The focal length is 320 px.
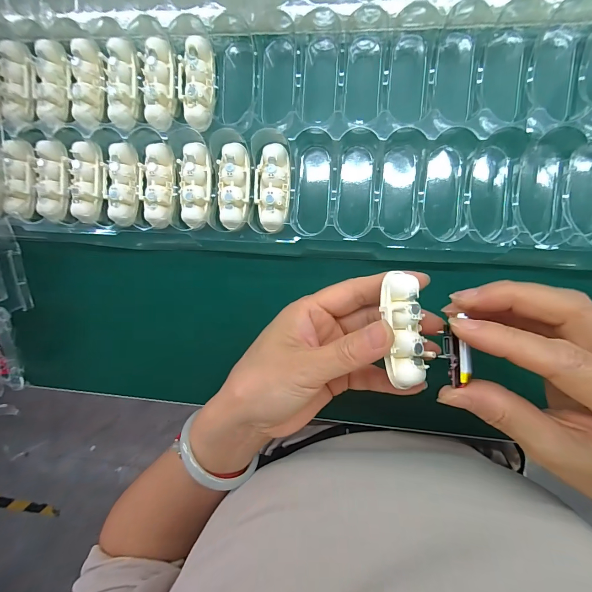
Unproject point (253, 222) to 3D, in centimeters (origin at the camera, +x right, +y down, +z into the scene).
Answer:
(-3.3, -5.7, 24.9)

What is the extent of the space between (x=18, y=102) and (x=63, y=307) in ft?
0.560

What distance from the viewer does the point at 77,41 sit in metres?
0.246

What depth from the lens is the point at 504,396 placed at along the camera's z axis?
0.499 feet

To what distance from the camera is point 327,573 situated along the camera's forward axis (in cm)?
15.5

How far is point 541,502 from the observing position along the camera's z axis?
0.602 ft

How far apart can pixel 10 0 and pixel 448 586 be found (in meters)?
0.500

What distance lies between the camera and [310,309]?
0.655ft

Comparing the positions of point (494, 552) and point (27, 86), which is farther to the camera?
point (27, 86)

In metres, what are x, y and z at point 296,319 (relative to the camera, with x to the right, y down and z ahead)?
(0.000, 0.014, 0.196)

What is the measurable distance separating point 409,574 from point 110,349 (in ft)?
1.039

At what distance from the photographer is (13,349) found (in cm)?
26.5

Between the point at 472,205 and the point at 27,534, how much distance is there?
80.22 inches

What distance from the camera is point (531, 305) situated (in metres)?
0.144

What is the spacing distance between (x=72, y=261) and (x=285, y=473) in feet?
0.832

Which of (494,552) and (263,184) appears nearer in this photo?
(494,552)

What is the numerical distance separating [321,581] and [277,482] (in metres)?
0.075

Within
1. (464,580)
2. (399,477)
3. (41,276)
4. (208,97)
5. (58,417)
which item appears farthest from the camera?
(58,417)

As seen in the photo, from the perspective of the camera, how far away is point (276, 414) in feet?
0.609

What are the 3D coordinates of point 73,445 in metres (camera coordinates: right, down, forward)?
(-0.861, 0.578, 1.235)

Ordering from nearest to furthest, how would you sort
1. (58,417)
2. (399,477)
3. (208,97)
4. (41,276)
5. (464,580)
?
(464,580)
(399,477)
(208,97)
(41,276)
(58,417)

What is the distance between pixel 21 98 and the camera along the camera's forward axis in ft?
0.851
